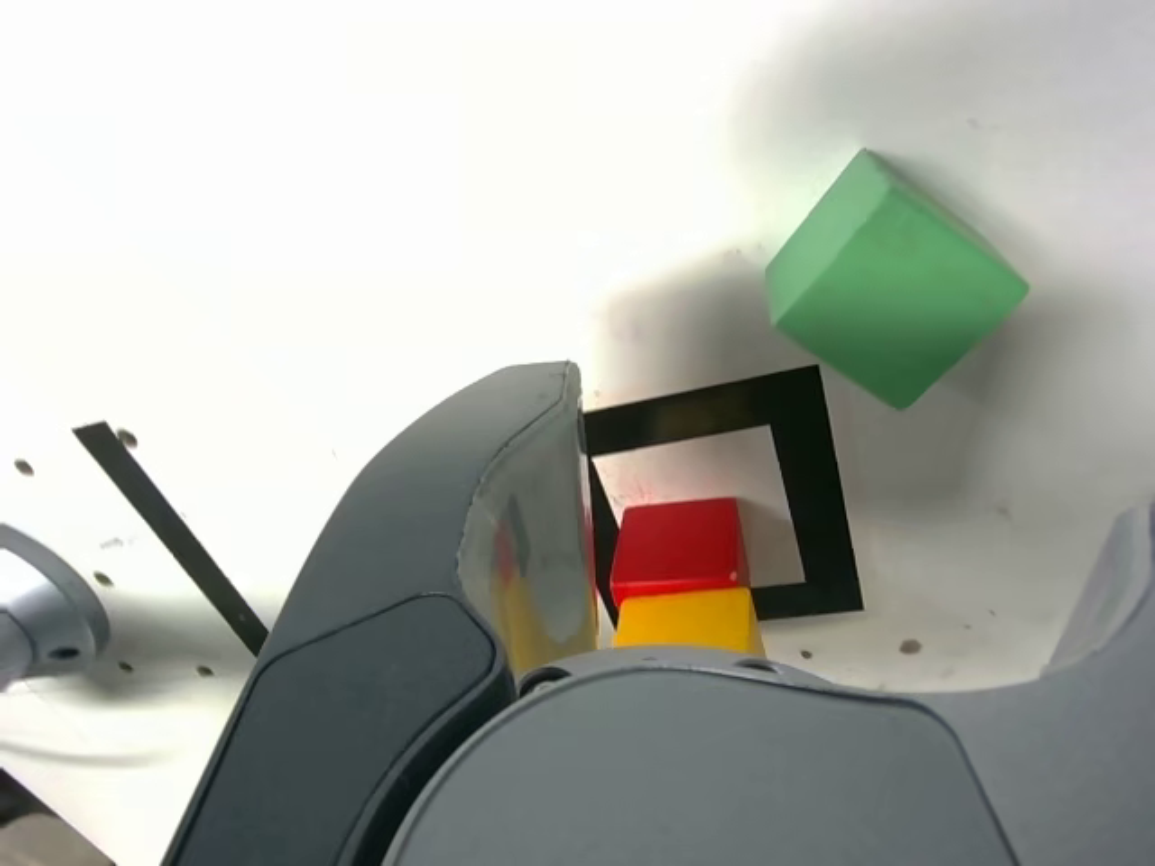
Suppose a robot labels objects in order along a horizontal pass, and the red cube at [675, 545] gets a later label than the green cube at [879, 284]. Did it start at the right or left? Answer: right
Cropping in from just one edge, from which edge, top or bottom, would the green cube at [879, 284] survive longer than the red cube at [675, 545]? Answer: bottom
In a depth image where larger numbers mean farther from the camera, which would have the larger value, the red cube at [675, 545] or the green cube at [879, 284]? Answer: the red cube
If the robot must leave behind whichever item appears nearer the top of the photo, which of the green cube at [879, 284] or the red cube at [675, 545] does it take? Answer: the red cube
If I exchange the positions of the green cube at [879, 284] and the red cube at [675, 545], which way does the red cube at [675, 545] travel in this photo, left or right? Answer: right
